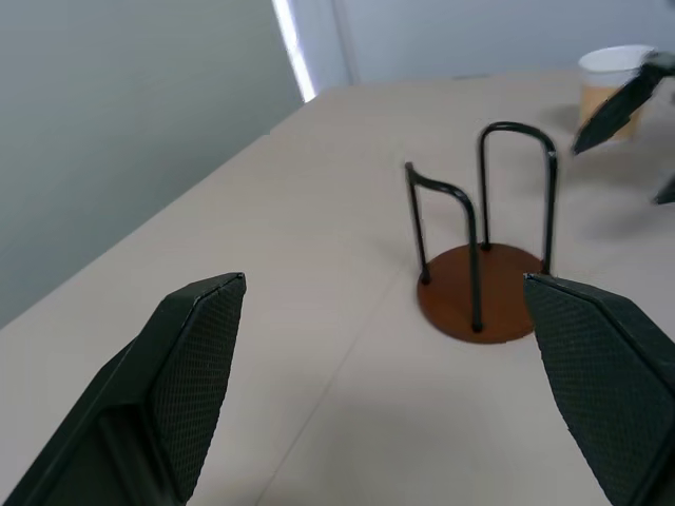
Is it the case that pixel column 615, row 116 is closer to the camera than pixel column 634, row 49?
Yes

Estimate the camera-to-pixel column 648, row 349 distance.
Roughly 6.4 cm from the viewpoint.

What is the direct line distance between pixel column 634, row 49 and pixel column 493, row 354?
Best guess: 36.1 cm.

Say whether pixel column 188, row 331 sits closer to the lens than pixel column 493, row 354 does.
Yes

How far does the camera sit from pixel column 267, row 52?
Its depth is about 88.4 cm.

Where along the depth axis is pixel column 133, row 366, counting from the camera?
It's roughly 6.2 cm from the lens.

